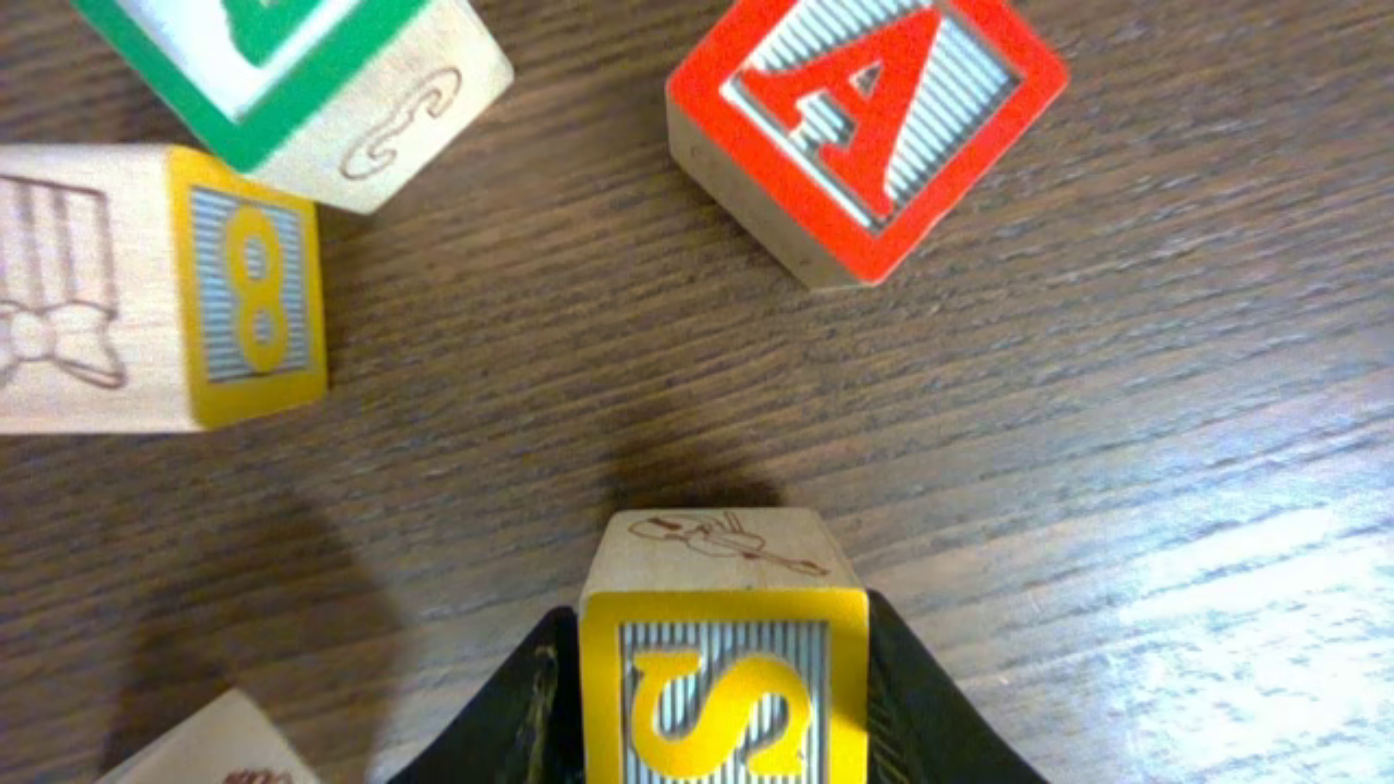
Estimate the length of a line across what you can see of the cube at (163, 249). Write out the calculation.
Real size ≈ 3.0 cm
Endpoints: (163, 147), (163, 430)
Size in the image = 430 - 147 = 283 px
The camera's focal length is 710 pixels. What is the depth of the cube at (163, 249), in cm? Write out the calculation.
Distance from the camera = focal length × real size / size in the image = 710 × 3.0 / 283 = 7.5 cm
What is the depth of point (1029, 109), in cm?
7.2
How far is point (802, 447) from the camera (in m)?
0.108
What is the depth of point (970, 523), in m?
0.110
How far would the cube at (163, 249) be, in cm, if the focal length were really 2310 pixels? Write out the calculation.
Distance from the camera = focal length × real size / size in the image = 2310 × 3.0 / 283 = 24.5 cm
